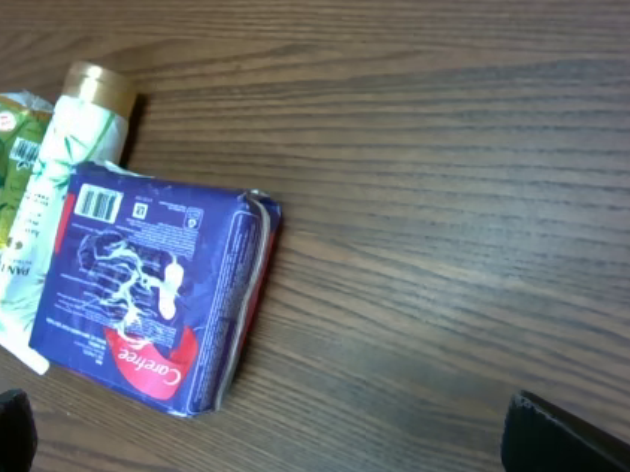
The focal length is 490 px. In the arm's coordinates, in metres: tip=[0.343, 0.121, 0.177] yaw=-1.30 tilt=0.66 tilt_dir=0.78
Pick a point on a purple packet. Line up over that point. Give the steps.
Purple packet: pixel (161, 242)
Where the gripper would land: (388, 346)
Offset right in the picture: about -0.111 m
Offset up in the picture: about 0.055 m
Picture right, in the arm's axes = (cos(yaw), sin(yaw)) = (cos(-1.30), sin(-1.30)) = (0.267, -0.964)
Picture up, in the arm's axes = (-sin(yaw), cos(yaw)) = (0.964, 0.267)
Move = offset right * picture right + offset up * picture up = -0.111 * (0.267, -0.964) + 0.055 * (0.964, 0.267) = (0.023, 0.122) m
Goal = tip + move = (0.343, 0.121) + (0.023, 0.122) = (0.366, 0.243) m
Distance to move = sqrt(0.023^2 + 0.122^2) = 0.124 m
Already lined up (within 0.02 m)? 0.124 >= 0.02, so no
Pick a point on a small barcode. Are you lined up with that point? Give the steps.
Small barcode: pixel (99, 202)
Where the gripper would land: (388, 346)
Offset right in the picture: about -0.155 m
Offset up in the picture: about 0.080 m
Picture right, in the arm's axes = (cos(yaw), sin(yaw)) = (cos(-1.30), sin(-1.30)) = (0.267, -0.964)
Picture up, in the arm's axes = (-sin(yaw), cos(yaw)) = (0.964, 0.267)
Move = offset right * picture right + offset up * picture up = -0.155 * (0.267, -0.964) + 0.080 * (0.964, 0.267) = (0.036, 0.171) m
Goal = tip + move = (0.343, 0.121) + (0.036, 0.171) = (0.379, 0.292) m
Distance to move = sqrt(0.036^2 + 0.171^2) = 0.175 m
Lined up (within 0.02 m)? 0.175 >= 0.02, so no
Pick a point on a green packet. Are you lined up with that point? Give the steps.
Green packet: pixel (17, 114)
Where the gripper would land: (388, 346)
Offset right in the picture: about -0.241 m
Offset up in the picture: about 0.152 m
Picture right, in the arm's axes = (cos(yaw), sin(yaw)) = (cos(-1.30), sin(-1.30)) = (0.267, -0.964)
Picture up, in the arm's axes = (-sin(yaw), cos(yaw)) = (0.964, 0.267)
Move = offset right * picture right + offset up * picture up = -0.241 * (0.267, -0.964) + 0.152 * (0.964, 0.267) = (0.082, 0.273) m
Goal = tip + move = (0.343, 0.121) + (0.082, 0.273) = (0.425, 0.394) m
Distance to move = sqrt(0.082^2 + 0.273^2) = 0.285 m
Lined up (within 0.02 m)? 0.285 >= 0.02, so no
